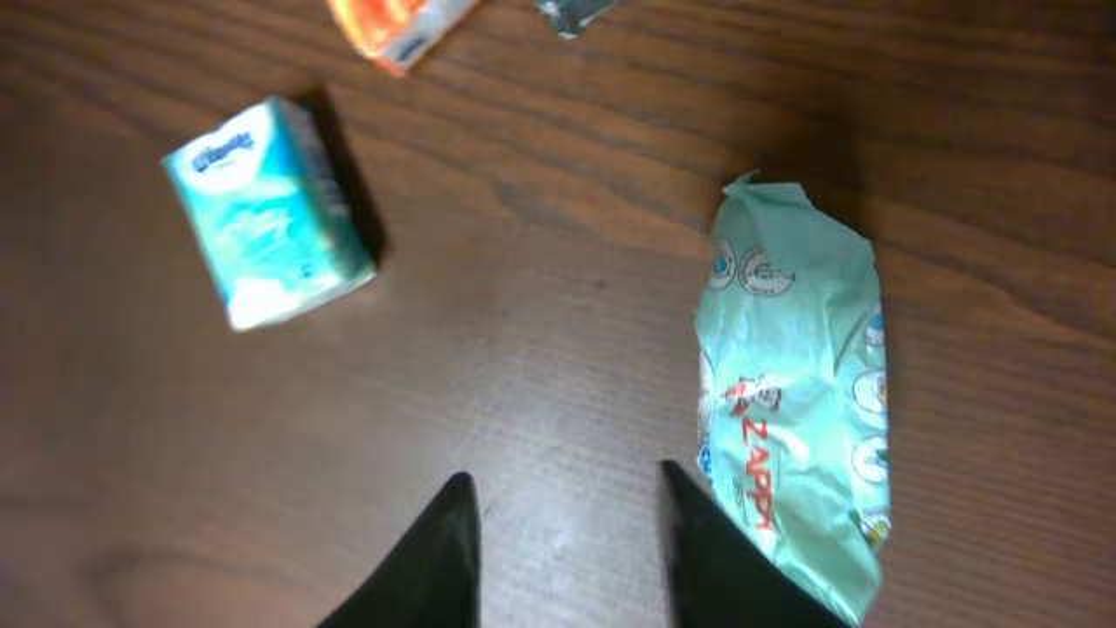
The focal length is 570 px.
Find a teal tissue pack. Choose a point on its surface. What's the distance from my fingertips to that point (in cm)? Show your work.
Where the fingertips would meet: pixel (551, 519), depth ~ 9.5 cm
Teal tissue pack: pixel (285, 253), depth ~ 20.5 cm
Ahead = object depth - fingertip depth = 20.5 - 9.5 = 11.0 cm
Right of the fingertips ~ -9.7 cm
Down from the fingertips ~ -5.6 cm
Straight-line distance = sqrt(ahead**2 + right**2 + down**2) = sqrt(11.0**2 + (-9.7)**2 + (-5.6)**2) = 15.7 cm
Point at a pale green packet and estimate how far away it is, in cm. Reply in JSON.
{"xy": [789, 320], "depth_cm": 13.0}
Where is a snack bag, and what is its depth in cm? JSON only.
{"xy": [393, 28], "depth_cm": 19.2}
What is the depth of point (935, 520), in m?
0.190
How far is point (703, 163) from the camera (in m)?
0.198
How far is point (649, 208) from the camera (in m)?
0.203
